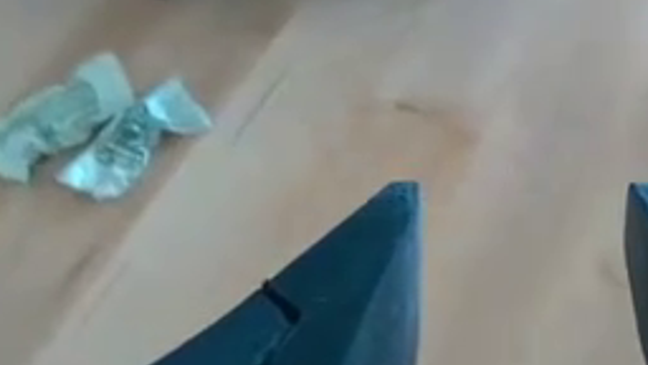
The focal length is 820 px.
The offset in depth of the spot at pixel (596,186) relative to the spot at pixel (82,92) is -4.3 cm.
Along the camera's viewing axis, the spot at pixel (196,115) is 29.1 cm out.
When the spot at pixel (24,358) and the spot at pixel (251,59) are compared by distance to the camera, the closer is the spot at pixel (24,358).
